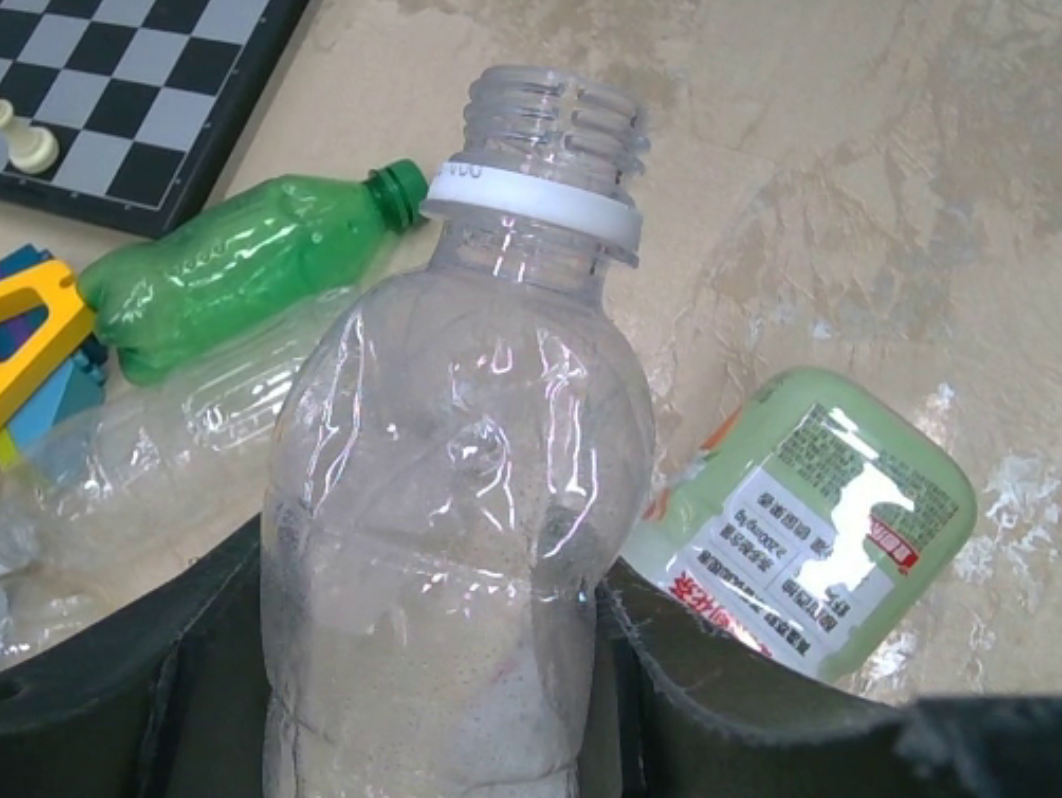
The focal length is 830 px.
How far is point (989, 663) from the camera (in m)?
0.294
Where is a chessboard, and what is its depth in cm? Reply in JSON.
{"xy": [127, 11], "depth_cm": 47.0}
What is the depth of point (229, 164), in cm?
44.2
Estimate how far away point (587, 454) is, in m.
0.099
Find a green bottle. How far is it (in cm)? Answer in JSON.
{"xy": [297, 238], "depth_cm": 35.8}
